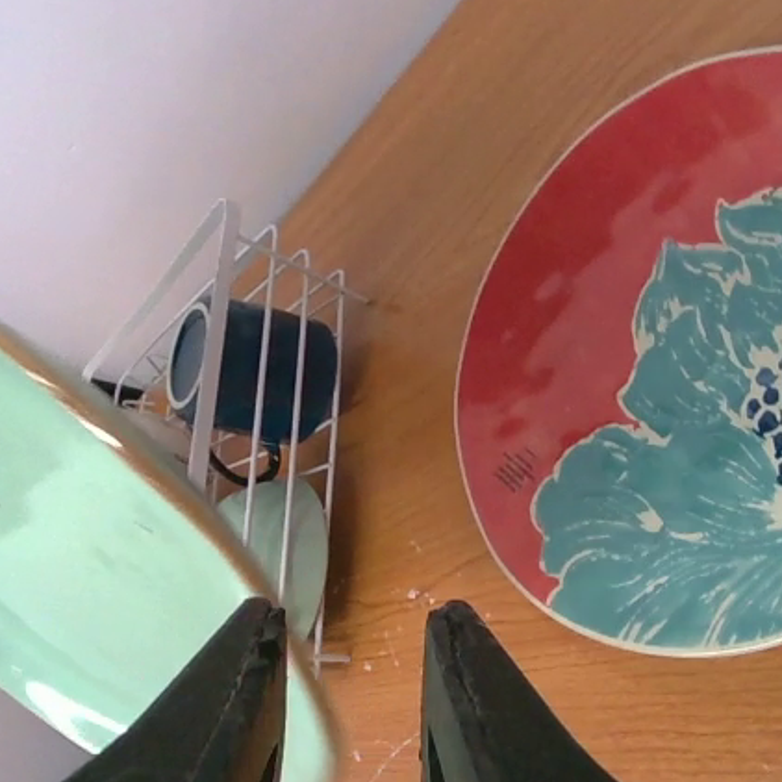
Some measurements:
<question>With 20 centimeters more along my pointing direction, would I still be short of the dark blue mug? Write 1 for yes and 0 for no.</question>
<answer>1</answer>
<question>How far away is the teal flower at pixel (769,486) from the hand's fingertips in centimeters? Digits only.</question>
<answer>18.4</answer>
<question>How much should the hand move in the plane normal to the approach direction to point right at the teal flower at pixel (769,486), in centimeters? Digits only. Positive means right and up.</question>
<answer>(12.9, -6.1)</answer>
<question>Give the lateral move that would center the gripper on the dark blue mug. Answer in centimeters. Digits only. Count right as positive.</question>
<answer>-7.2</answer>
